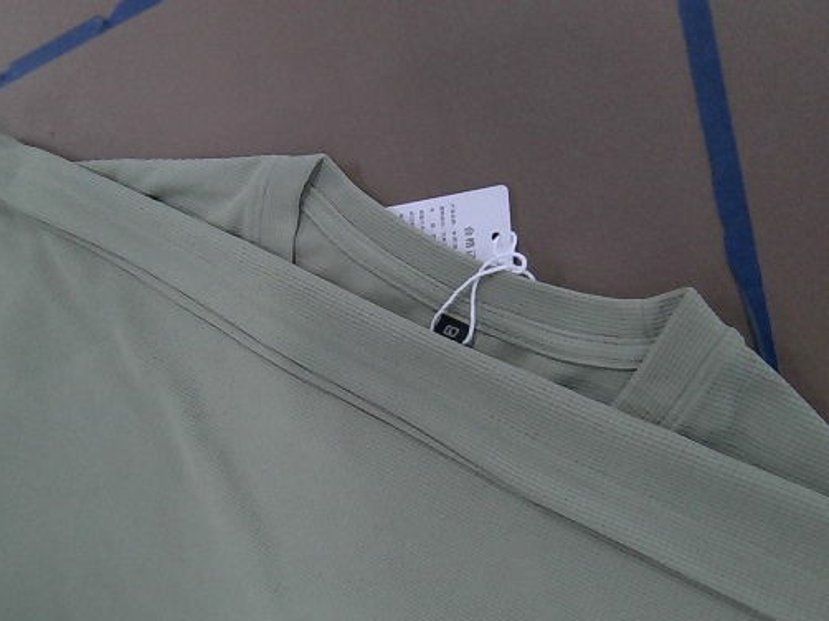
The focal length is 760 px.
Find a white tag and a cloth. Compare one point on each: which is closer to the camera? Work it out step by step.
White tag: pixel (463, 222), depth ~ 31.3 cm
Cloth: pixel (261, 535), depth ~ 36.2 cm
Comparison: 31.3 < 36.2
Closer to the camera: white tag
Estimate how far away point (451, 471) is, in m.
0.322
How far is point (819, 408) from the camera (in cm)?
26.4
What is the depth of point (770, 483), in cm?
26.7
